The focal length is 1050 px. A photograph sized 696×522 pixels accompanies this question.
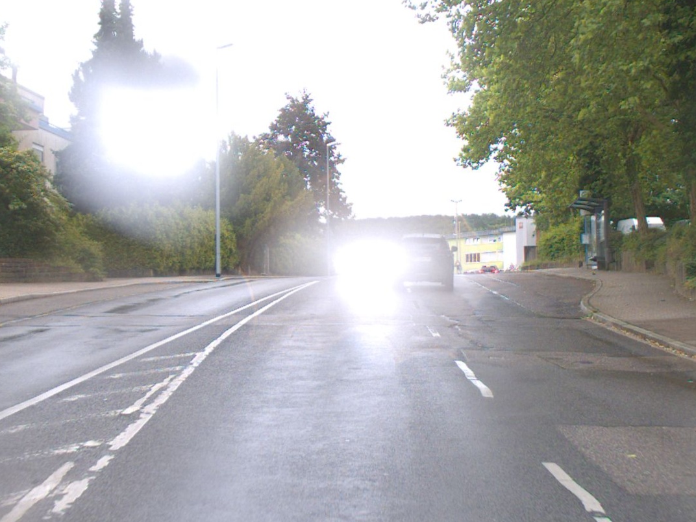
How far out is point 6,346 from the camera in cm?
1508

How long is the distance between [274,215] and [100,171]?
17.8 metres

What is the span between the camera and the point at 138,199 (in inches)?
1824

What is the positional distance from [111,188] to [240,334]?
31488 millimetres

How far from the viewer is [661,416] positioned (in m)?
9.09

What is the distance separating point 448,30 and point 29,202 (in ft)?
48.1

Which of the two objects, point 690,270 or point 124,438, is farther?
point 690,270

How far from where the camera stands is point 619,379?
11.5 meters

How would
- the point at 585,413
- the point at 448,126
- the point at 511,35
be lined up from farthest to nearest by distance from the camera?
the point at 448,126
the point at 511,35
the point at 585,413

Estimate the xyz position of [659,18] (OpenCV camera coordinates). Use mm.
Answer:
(6876, -5095, 23015)

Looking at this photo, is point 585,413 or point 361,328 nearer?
point 585,413

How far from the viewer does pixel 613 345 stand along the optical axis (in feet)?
50.1

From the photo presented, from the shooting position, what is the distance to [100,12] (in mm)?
49781

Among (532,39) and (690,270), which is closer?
(690,270)

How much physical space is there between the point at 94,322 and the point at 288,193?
4766 cm

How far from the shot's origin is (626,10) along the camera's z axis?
68.4 feet

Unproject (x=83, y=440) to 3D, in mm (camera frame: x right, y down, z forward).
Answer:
(-1975, 1272, 7840)

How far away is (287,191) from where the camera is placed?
6645 cm

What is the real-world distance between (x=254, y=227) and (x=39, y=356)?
47.8 m

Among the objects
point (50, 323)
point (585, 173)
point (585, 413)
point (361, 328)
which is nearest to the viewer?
point (585, 413)

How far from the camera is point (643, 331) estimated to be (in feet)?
54.8

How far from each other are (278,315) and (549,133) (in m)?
24.3

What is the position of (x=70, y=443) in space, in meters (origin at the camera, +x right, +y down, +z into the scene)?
(-2.06, 1.29, 7.81)
